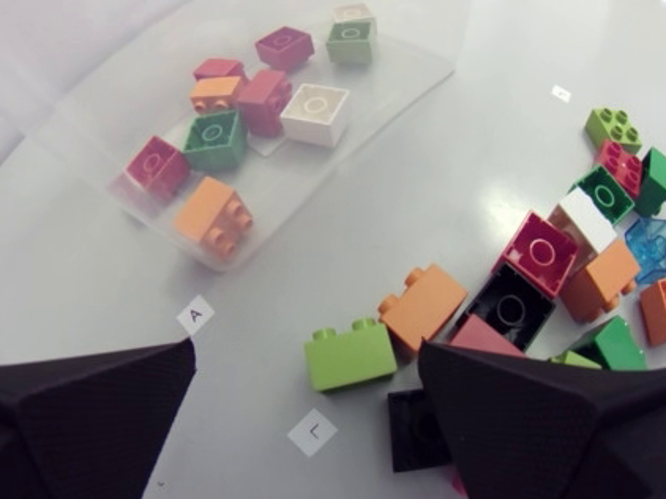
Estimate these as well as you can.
Would the lime brick @ column 349, row 356 go between two walls 3 centimetres apart?
Yes
Report the longest visible dimension of the lime brick @ column 349, row 356.
Around 3.2 centimetres, longest side.
So how far away from us is the orange brick @ column 423, row 303 in this picture?
The depth is 12.9 centimetres.
distance camera the lime brick @ column 349, row 356
I'd say 12.6 centimetres.
